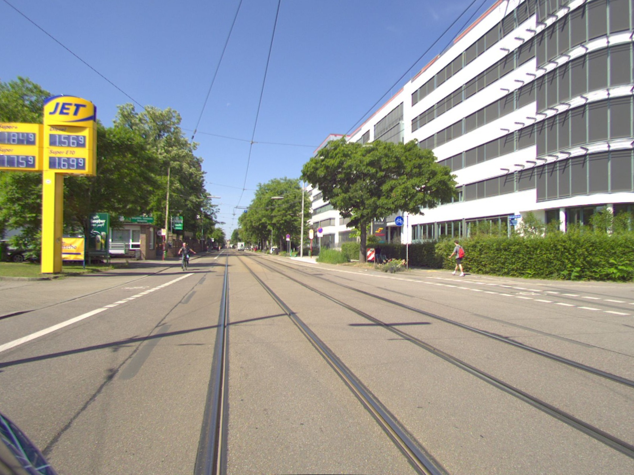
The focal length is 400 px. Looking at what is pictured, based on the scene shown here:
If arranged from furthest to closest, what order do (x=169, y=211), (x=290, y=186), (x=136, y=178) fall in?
1. (x=290, y=186)
2. (x=169, y=211)
3. (x=136, y=178)

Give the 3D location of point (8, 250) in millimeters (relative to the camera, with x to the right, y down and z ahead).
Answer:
(-20396, 848, 26570)

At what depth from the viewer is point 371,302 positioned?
10914 millimetres

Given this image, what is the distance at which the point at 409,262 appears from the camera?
97.5 ft

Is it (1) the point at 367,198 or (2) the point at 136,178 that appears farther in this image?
(2) the point at 136,178

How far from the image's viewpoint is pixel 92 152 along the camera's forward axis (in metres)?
18.4

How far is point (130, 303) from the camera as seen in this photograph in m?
11.0

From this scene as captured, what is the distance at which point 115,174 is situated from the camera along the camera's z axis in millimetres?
29866

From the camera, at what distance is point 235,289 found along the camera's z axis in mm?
14282

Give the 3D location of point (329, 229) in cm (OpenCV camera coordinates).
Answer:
(258, -159, 7855)

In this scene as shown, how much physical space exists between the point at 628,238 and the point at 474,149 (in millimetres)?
20037

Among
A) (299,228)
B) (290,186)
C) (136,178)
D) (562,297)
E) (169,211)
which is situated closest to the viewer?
(562,297)

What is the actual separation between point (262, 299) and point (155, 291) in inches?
196

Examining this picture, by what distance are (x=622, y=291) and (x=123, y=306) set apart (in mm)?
16152

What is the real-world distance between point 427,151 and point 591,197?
33.4 feet

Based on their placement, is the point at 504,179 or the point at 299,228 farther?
the point at 299,228

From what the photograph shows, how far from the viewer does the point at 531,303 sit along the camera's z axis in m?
10.8

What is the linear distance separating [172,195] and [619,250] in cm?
4840

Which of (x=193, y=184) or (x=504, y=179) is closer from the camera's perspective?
(x=504, y=179)

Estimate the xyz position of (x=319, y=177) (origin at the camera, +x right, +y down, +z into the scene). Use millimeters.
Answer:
(199, -4262, 28801)

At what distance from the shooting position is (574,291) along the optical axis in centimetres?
1390

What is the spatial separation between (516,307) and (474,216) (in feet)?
87.6

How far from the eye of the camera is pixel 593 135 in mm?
23776
